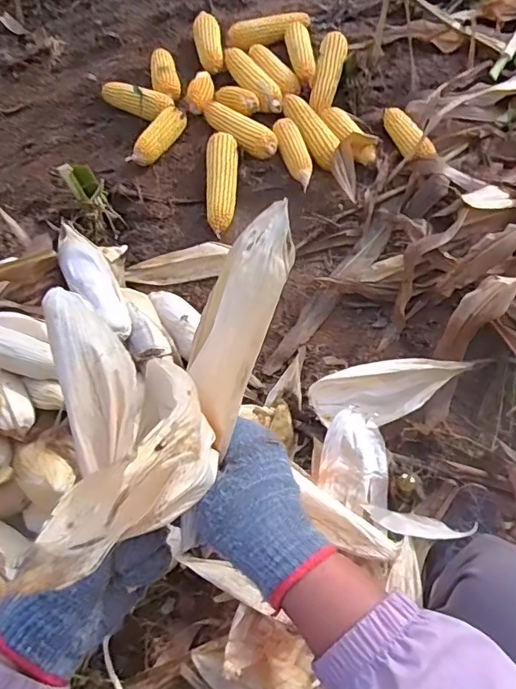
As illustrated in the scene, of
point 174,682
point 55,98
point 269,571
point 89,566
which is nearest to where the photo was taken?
point 89,566

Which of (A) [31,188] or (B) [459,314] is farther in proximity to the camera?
(A) [31,188]

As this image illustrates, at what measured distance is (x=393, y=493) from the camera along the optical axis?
783 millimetres

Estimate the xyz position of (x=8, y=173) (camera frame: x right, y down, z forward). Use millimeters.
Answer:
(-604, -415, 1319)

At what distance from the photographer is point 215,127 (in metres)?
1.19

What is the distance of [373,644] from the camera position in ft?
0.93

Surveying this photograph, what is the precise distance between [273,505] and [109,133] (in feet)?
3.84

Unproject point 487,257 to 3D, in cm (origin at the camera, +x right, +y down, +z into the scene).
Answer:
(40.3, -15.1, 88.1)

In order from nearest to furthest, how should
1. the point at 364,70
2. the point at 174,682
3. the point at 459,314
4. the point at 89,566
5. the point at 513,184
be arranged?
the point at 89,566 < the point at 174,682 < the point at 459,314 < the point at 513,184 < the point at 364,70

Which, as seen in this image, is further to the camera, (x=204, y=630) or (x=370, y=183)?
(x=370, y=183)

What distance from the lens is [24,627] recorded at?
0.32 metres

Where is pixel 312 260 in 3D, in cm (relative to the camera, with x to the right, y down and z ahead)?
(11.4, -17.0, 105.8)

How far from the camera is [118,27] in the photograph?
151.9 centimetres

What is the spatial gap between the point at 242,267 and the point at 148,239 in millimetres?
843

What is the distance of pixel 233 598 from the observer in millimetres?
725

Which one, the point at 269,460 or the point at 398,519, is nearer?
the point at 269,460

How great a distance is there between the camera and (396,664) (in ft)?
0.89

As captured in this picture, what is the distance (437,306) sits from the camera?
954 millimetres

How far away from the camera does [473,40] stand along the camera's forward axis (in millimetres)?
1214

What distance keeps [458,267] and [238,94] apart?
667 mm

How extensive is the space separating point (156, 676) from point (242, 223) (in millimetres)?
859

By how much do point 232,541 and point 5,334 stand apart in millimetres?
683

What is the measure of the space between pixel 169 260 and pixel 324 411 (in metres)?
0.47
